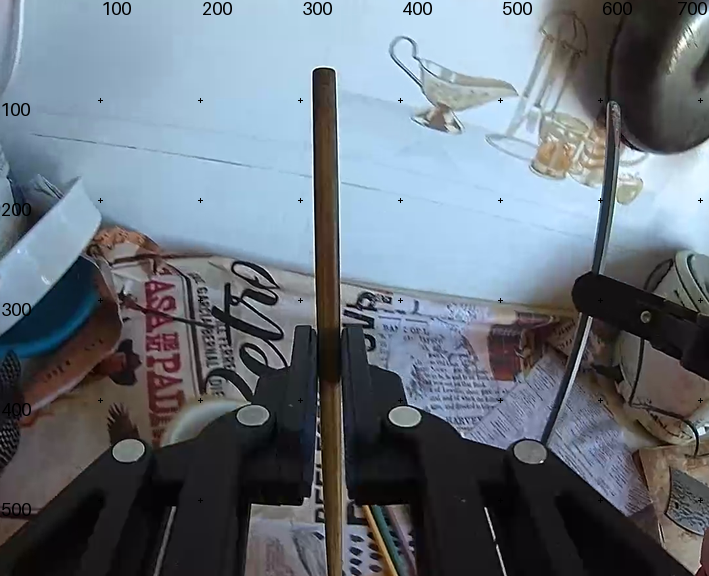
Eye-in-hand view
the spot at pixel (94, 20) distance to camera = 25 centimetres
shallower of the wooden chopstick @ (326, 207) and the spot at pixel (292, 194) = the wooden chopstick @ (326, 207)
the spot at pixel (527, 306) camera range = 53 centimetres
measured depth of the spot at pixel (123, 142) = 34 centimetres
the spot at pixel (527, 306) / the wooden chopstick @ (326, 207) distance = 49 centimetres
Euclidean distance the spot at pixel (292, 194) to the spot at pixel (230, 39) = 17 centimetres
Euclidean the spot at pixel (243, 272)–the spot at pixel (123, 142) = 19 centimetres
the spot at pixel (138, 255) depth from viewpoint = 40 centimetres
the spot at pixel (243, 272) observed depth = 42 centimetres
